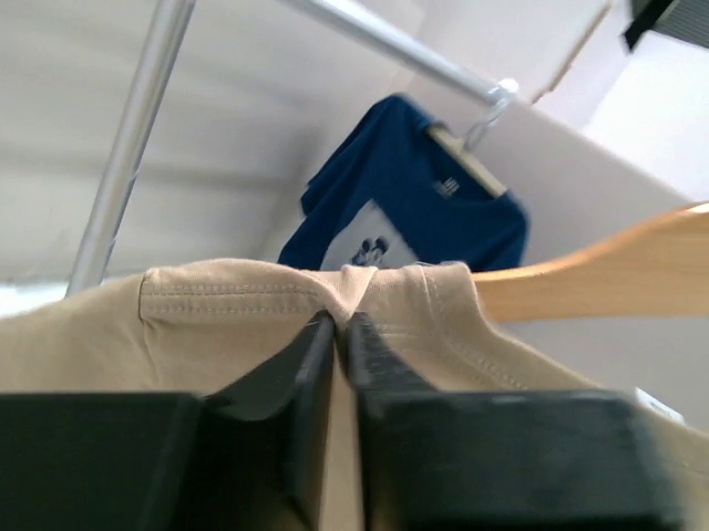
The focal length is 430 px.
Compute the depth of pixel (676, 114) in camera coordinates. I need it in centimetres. Roughly 161.3 cm from the viewpoint.
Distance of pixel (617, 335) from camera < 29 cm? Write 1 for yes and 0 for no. 0
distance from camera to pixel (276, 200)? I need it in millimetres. I'd estimate 857 mm.
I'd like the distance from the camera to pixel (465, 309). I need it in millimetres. About 171 mm from the camera.
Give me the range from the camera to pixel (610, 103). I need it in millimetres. Looks like 1736 mm.
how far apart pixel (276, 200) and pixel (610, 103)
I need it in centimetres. Estimated: 157.2 cm.
